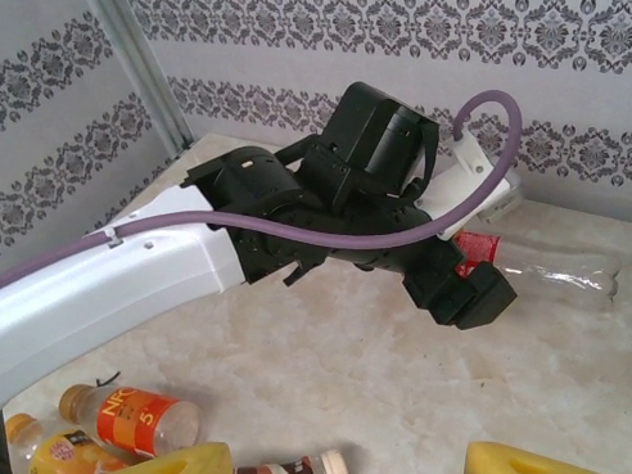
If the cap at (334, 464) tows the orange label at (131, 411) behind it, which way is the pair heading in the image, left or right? right
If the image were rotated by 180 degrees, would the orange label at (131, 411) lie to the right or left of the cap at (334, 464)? right
